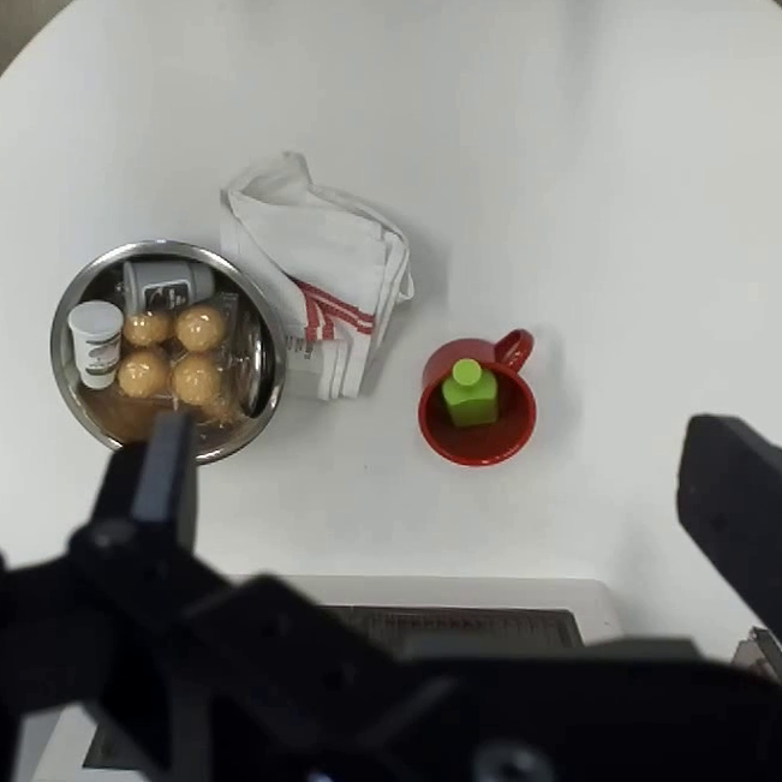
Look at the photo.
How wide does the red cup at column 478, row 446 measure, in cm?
9 centimetres.
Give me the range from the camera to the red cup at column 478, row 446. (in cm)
74 centimetres.
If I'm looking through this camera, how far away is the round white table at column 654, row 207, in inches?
29 inches.
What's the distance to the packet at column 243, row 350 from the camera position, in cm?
74 centimetres.
